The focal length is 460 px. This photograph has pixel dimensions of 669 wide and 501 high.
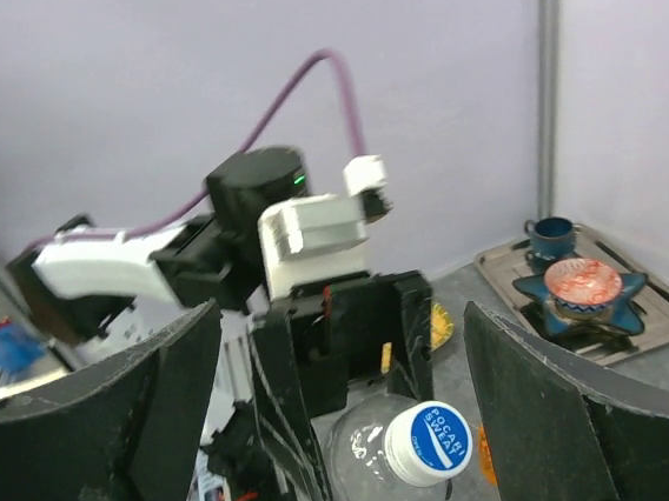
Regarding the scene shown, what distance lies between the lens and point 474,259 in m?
0.979

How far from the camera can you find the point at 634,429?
0.060 m

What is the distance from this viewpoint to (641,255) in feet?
2.756

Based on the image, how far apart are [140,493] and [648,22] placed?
85.7 cm

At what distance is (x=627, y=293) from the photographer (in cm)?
74.4

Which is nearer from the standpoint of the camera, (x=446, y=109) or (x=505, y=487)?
(x=505, y=487)

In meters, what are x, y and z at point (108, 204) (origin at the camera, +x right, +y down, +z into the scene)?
(-0.362, -0.075, 0.746)

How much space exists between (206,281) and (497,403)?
27.6cm

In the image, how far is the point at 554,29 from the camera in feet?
2.693

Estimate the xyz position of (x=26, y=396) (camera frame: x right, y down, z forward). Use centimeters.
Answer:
(-5.3, 2.5, 8.1)

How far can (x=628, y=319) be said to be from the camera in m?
0.715

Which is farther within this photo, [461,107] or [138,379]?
[461,107]

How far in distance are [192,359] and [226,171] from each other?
21.0cm

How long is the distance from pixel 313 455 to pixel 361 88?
0.667 meters

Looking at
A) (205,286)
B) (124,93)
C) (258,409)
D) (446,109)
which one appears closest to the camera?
(258,409)

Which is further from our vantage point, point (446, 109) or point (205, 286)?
point (446, 109)

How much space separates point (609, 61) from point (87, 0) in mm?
801

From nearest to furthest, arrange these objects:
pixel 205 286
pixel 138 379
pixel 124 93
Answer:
pixel 138 379, pixel 205 286, pixel 124 93

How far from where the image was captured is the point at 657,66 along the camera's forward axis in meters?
0.675

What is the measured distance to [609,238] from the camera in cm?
90.2

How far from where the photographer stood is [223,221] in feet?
1.102

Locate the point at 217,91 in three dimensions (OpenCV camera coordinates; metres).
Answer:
(-0.181, -0.247, 0.715)

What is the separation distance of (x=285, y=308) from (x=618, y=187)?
81.2cm
